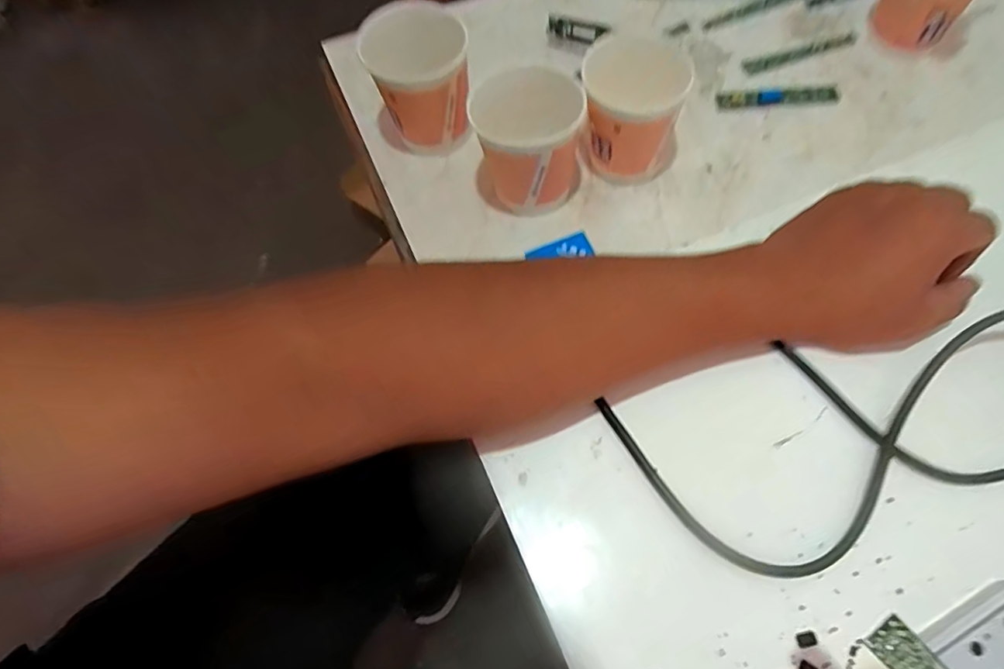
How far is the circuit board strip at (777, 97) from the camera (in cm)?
43.6
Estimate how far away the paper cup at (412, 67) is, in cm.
39.0
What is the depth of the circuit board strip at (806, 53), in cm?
45.7
